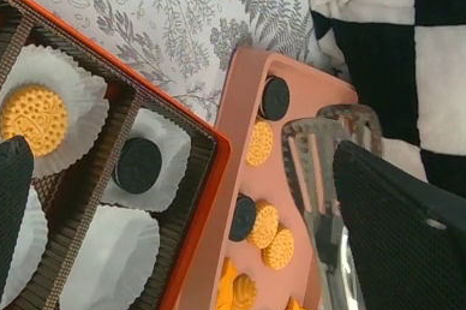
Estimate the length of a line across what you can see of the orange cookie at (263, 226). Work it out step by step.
Real span: about 4.6 cm
Edges: (258, 247), (270, 204)
Apparent span = sqrt((270 - 258)^2 + (247 - 204)^2) = 45 px
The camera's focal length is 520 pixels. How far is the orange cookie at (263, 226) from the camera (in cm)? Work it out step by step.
Distance from the camera = focal length * real span / apparent span = 520 * 4.6 / 45 = 53.2 cm
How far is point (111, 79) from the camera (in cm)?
37.2
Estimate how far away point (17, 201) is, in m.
0.136
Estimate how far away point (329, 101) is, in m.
0.635
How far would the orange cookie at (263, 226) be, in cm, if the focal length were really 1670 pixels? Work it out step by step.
Distance from the camera = focal length * real span / apparent span = 1670 * 4.6 / 45 = 170.7 cm
